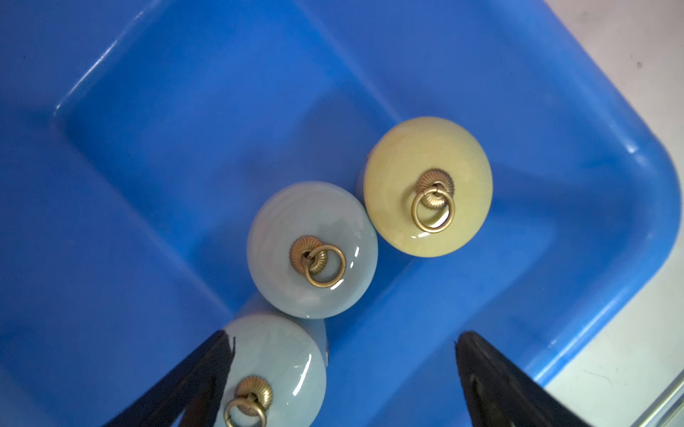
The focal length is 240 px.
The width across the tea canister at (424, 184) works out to 3 in.
